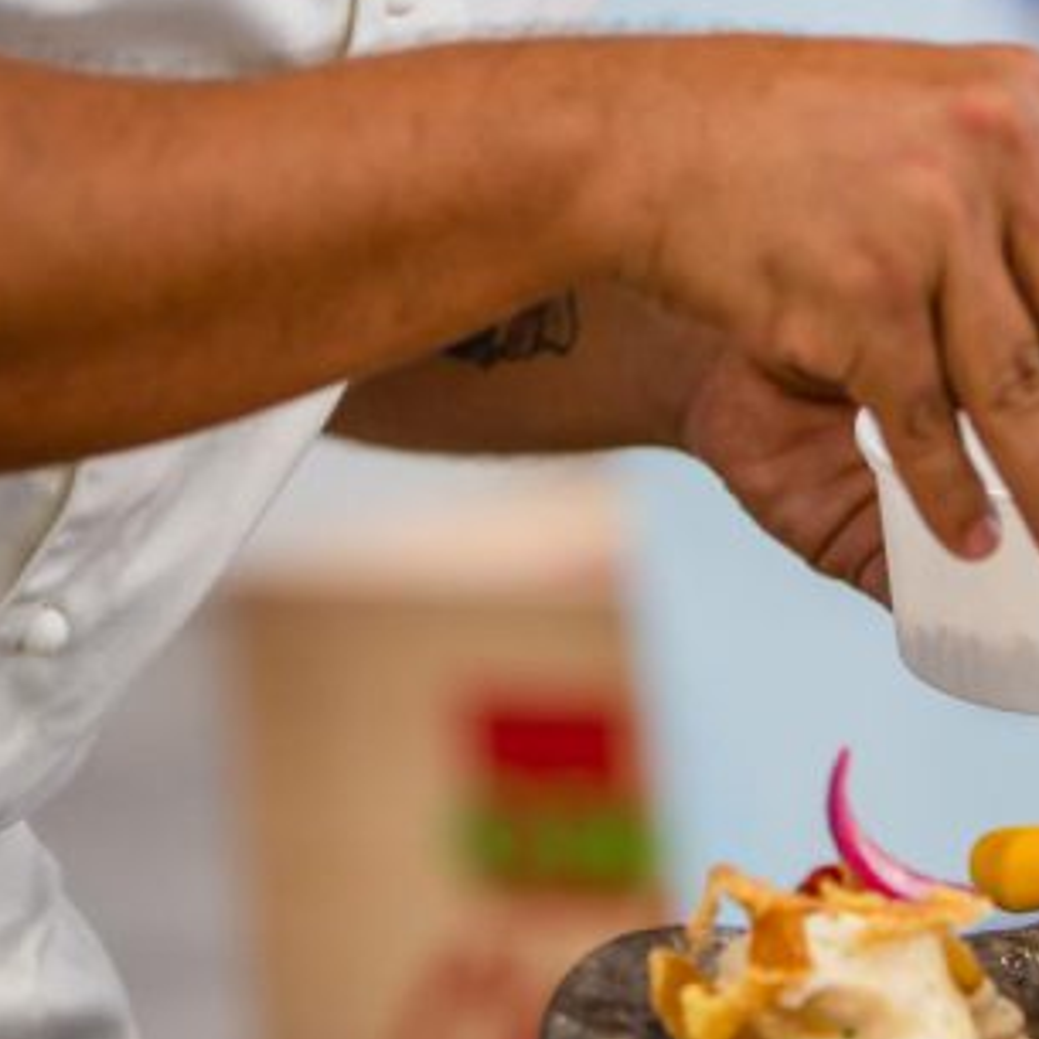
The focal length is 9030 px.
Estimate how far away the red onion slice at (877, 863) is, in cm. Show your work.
Opposite edges: (834, 757), (970, 910)
Actual size ≈ 4.1 cm
Size in pixels = √((970 - 834)² + (910 - 757)²) = 205 px
Distance = focal length · actual size / size in pixels = 9030 · 4.1 / 205 = 180.6 cm
